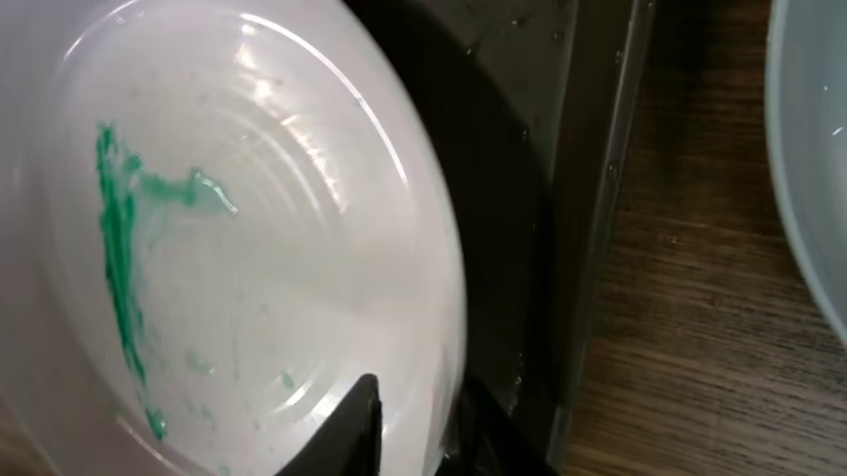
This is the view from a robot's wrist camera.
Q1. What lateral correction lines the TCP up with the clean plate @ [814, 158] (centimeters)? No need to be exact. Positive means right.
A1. 8

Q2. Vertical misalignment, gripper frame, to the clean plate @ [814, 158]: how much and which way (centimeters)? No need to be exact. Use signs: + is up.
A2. 5

